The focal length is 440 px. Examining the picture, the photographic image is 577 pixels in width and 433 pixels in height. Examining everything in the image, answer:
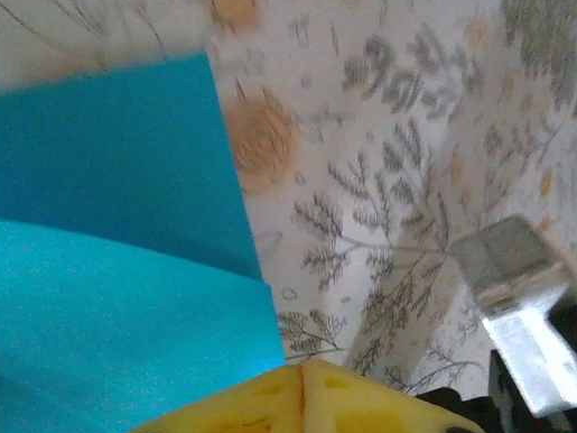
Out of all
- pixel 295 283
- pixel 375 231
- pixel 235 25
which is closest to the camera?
pixel 235 25

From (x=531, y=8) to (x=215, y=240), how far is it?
9.41 inches

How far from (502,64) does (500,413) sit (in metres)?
0.17

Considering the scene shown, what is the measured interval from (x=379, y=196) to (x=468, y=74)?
86 mm

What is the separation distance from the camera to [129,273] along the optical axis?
99mm

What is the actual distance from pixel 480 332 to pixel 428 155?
0.12 meters

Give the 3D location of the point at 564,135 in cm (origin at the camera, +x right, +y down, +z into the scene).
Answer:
(19.8, -5.8, 30.8)

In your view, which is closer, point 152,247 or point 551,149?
point 152,247

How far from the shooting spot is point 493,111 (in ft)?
0.74

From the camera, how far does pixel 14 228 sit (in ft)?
0.27

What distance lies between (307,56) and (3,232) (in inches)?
3.75

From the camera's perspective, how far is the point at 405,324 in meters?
0.19

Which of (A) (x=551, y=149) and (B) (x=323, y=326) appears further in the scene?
(A) (x=551, y=149)

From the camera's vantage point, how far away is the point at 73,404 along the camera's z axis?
94mm

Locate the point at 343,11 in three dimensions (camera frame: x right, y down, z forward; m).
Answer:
(0.018, -0.067, 0.144)

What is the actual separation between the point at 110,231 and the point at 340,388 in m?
0.06

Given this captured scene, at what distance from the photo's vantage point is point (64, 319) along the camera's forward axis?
9.0 centimetres

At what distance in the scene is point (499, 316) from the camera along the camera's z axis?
0.10m

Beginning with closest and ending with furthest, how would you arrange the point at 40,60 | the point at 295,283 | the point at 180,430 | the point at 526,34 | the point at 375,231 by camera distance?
1. the point at 180,430
2. the point at 40,60
3. the point at 295,283
4. the point at 375,231
5. the point at 526,34

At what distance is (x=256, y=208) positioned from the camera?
12.8cm

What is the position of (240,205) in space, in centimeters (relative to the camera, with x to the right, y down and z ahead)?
(-1.3, -0.3, 12.1)

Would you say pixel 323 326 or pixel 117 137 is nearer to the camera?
pixel 117 137

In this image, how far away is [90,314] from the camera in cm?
9.4
